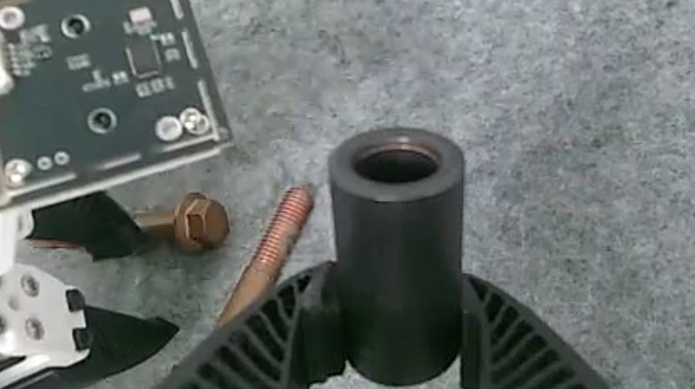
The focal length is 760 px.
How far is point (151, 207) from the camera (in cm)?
26.6
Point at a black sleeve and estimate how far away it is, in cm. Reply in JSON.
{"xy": [397, 242], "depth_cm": 11.0}
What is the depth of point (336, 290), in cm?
12.6
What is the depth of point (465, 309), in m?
0.12
